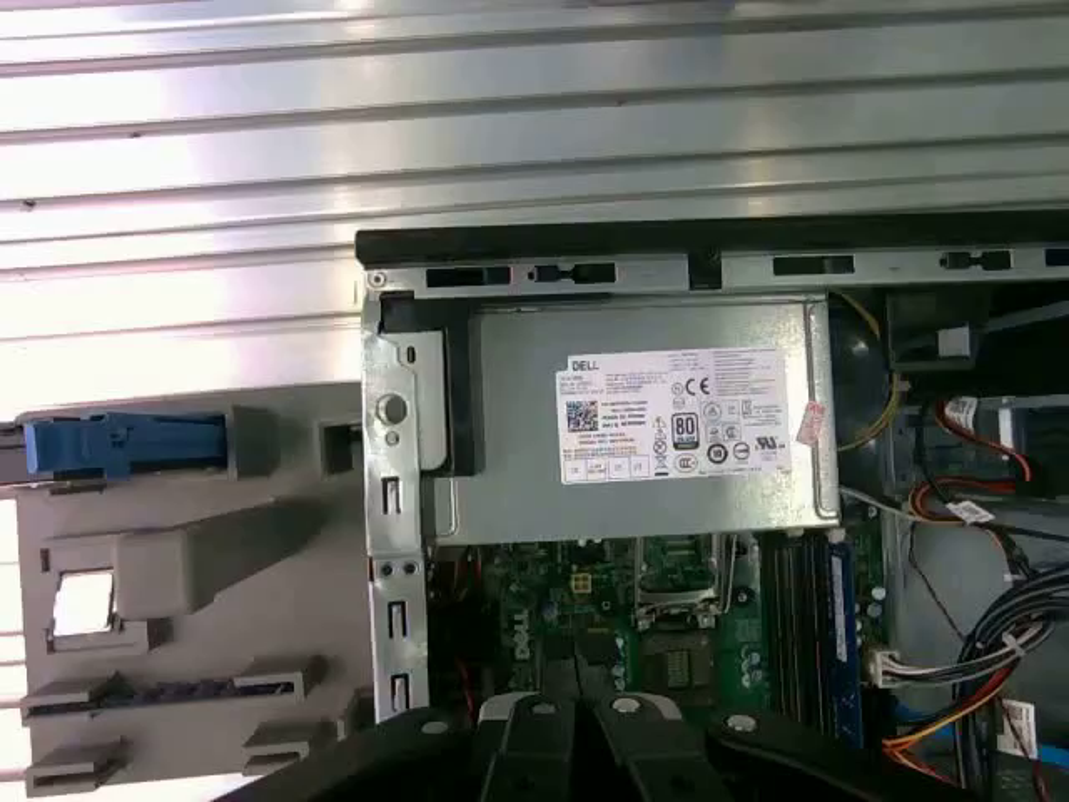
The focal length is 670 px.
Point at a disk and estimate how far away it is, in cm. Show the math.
Location: (126, 446)
Edge pixels: (125, 413), (125, 478)
Apparent size = 478 - 413 = 65 px
Actual size ~ 2.5 cm
Depth = focal length * actual size / apparent size = 670 * 2.5 / 65 = 25.8 cm
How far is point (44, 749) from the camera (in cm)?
35.6
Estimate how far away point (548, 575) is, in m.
0.357
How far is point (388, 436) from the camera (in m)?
0.205
